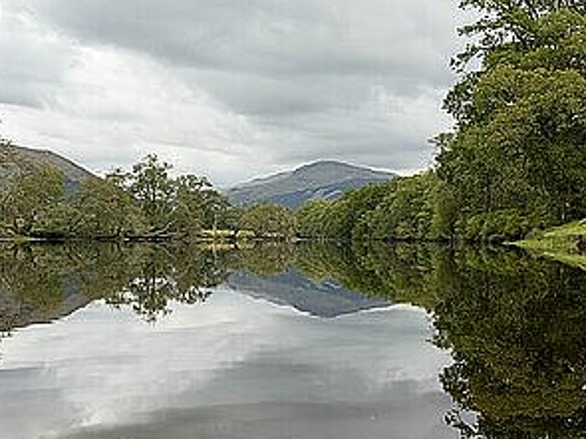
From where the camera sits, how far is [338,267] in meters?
50.2

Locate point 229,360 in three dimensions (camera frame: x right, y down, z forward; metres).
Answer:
(-1.06, 2.35, 12.50)

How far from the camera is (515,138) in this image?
55925 mm

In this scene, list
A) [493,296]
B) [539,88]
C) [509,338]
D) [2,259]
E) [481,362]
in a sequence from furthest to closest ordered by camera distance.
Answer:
[539,88] → [2,259] → [493,296] → [509,338] → [481,362]

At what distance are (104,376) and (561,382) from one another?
6190mm

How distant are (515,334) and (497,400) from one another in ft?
17.7

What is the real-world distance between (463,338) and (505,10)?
56.1 m

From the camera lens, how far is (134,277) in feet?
112

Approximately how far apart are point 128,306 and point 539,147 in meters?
46.8

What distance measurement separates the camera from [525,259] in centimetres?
4424

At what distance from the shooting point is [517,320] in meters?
16.3

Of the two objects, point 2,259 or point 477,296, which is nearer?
point 477,296

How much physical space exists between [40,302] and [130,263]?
28.8 metres

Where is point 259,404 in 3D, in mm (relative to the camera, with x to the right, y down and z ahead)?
(-415, 2255, 9144)

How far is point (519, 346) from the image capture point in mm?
12974

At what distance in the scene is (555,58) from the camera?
197 ft

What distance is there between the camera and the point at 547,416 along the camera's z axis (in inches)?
330

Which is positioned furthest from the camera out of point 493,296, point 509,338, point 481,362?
point 493,296

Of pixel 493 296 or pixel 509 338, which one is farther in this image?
pixel 493 296

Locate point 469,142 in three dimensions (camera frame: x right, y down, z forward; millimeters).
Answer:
(13715, -5985, 60929)

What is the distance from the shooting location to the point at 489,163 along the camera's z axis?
2469 inches

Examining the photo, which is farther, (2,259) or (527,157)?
(527,157)

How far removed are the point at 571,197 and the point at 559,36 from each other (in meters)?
12.6
